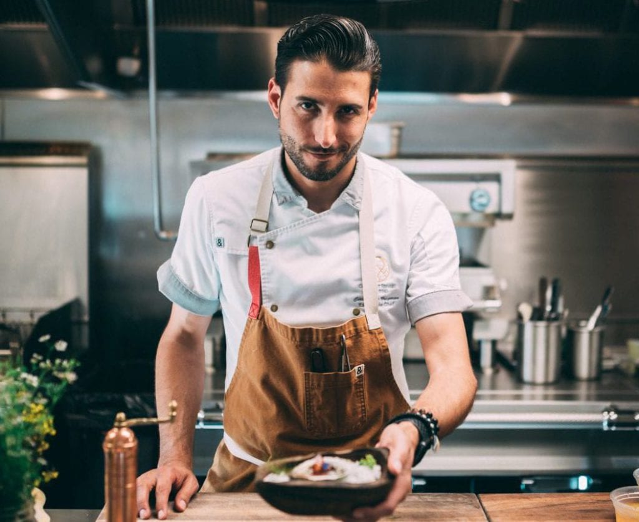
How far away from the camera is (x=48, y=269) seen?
11.7 feet

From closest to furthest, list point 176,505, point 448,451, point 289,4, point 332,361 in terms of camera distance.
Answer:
point 176,505 → point 332,361 → point 448,451 → point 289,4

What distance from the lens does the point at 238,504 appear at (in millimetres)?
1613

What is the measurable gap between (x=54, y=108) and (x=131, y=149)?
1.31ft

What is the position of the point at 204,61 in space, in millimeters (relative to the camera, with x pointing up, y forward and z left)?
(883, 3443, 506)

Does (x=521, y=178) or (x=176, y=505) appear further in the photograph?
(x=521, y=178)

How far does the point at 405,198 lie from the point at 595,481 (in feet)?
4.90

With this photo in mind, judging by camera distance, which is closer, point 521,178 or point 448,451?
point 448,451

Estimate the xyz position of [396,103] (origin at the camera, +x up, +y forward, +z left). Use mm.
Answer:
(721, 3570, -353)

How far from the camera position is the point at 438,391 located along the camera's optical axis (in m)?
1.73

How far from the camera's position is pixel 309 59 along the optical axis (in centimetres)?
173

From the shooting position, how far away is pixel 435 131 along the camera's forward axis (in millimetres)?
3664

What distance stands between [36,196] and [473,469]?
7.36 ft

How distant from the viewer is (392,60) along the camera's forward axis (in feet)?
11.3

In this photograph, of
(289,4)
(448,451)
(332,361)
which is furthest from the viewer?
(289,4)

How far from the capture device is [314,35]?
5.67 feet

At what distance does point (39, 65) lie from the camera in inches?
137

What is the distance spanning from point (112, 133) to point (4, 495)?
259 centimetres

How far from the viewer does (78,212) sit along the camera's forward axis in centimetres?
354

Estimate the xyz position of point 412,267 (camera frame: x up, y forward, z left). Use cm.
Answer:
(-2, 199, -24)

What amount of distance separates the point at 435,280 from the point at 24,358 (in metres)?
1.80

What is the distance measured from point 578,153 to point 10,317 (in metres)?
2.72

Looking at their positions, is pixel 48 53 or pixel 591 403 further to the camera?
pixel 48 53
